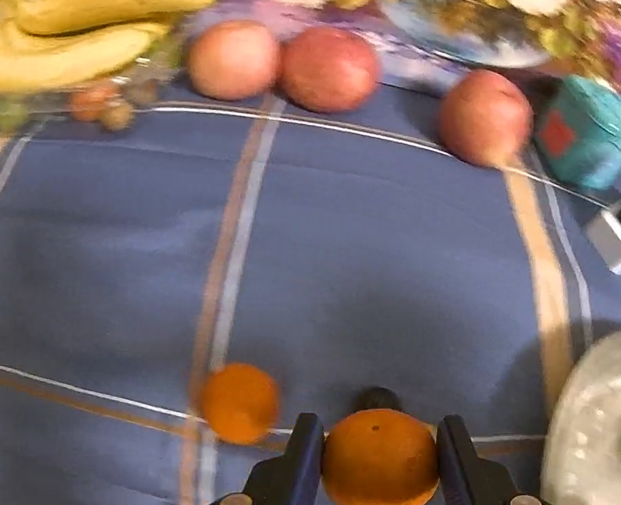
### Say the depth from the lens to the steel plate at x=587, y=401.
Approx. 0.212 meters.

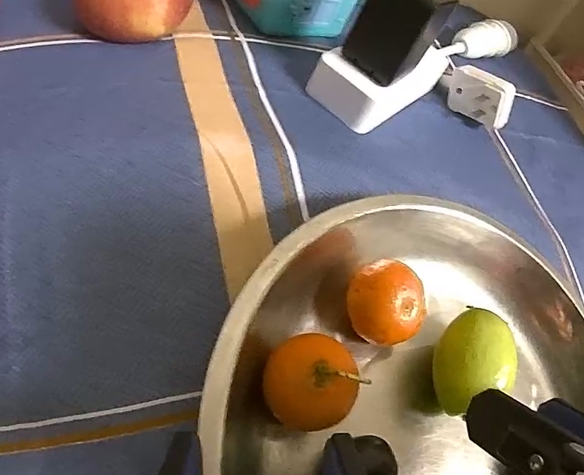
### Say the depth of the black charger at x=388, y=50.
Approx. 0.246 meters.

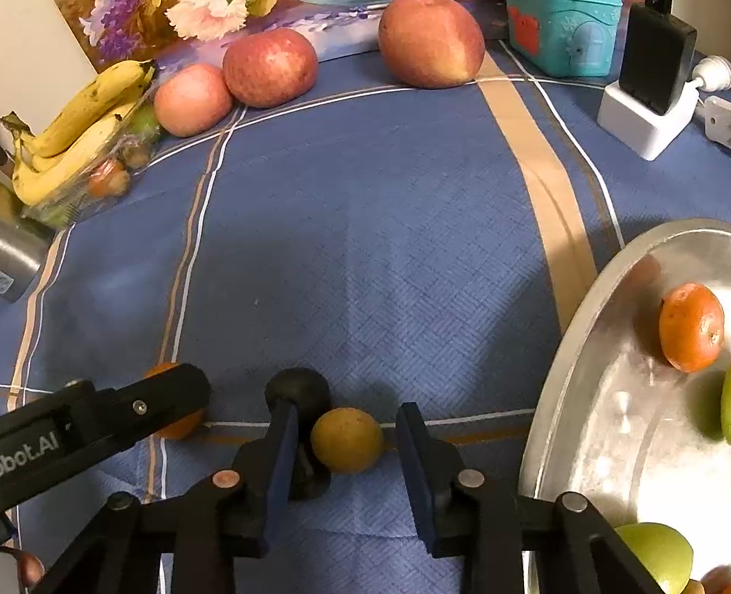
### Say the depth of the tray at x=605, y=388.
Approx. 0.117 meters.

